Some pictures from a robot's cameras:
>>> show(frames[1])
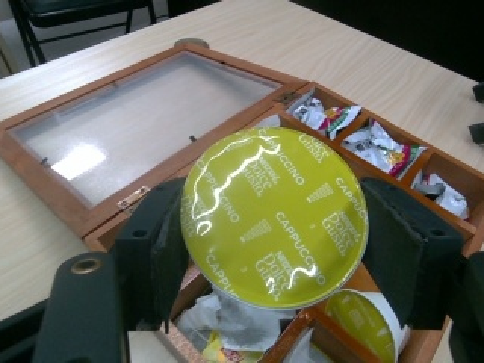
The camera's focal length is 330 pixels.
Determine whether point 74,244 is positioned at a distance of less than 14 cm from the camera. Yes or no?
No.

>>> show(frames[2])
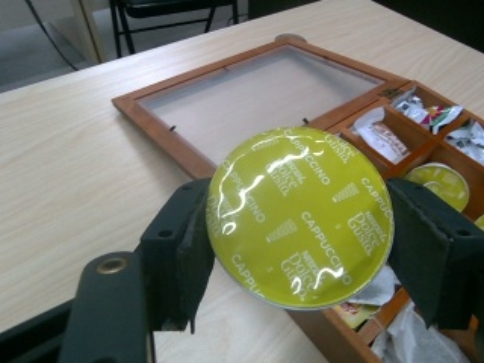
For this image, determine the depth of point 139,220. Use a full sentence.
Point 139,220 has a depth from the camera of 27.8 cm.

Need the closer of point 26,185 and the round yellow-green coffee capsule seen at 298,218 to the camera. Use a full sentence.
Between point 26,185 and the round yellow-green coffee capsule seen at 298,218, the one more in the foreground is the round yellow-green coffee capsule seen at 298,218.

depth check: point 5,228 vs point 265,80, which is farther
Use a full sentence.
Between point 265,80 and point 5,228, the one that lies farther from the camera is point 265,80.

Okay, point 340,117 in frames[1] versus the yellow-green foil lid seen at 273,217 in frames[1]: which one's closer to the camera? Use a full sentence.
Of point 340,117 in frames[1] and the yellow-green foil lid seen at 273,217 in frames[1], the lower depth value goes to the yellow-green foil lid seen at 273,217 in frames[1].

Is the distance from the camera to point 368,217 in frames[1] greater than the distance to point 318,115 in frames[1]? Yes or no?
No.

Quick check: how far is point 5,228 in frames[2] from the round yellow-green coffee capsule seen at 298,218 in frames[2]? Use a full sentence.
The 3D distance between point 5,228 in frames[2] and the round yellow-green coffee capsule seen at 298,218 in frames[2] comes to 27.1 cm.

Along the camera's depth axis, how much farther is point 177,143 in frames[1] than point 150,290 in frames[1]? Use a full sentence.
The offset in depth of point 177,143 in frames[1] relative to point 150,290 in frames[1] is 24.8 cm.

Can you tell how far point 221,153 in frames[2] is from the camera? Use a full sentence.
The estimated depth of point 221,153 in frames[2] from the camera is 30.4 cm.

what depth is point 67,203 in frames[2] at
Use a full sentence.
The z-distance from the camera to point 67,203 in frames[2] is 28.6 cm.

